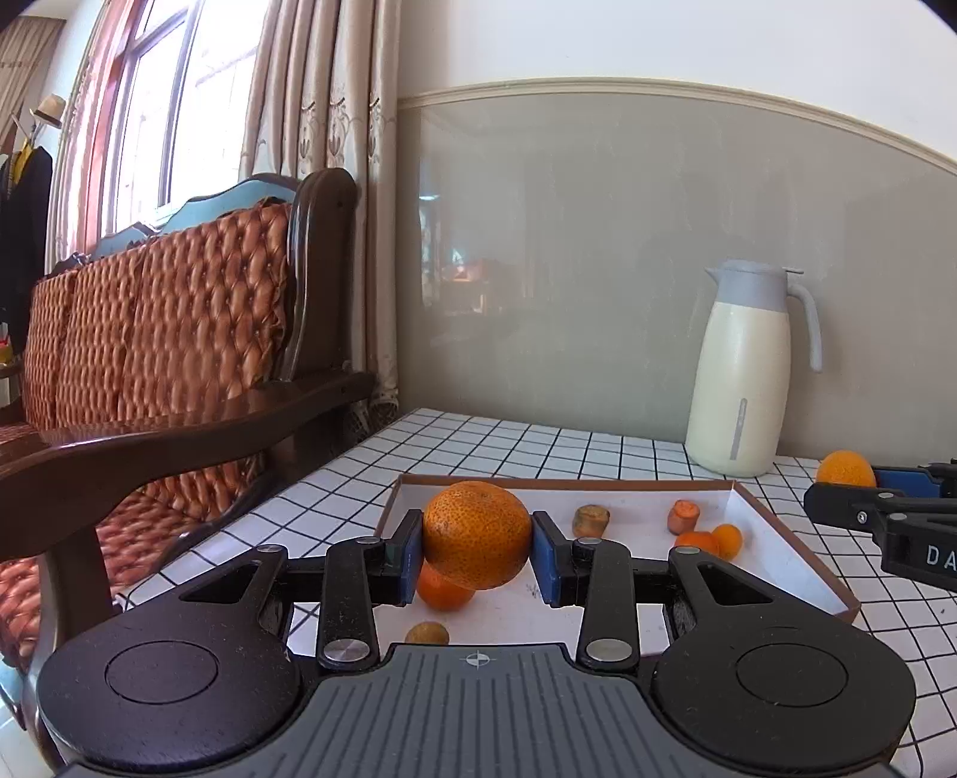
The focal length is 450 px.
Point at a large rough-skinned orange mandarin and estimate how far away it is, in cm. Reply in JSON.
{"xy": [477, 532], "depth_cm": 12.3}
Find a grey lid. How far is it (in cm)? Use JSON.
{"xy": [752, 287], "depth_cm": 45.6}
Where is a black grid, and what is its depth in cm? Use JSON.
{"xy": [538, 443], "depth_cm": 61.5}
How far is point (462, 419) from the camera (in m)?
0.71
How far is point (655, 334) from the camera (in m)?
0.63
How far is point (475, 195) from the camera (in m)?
0.67
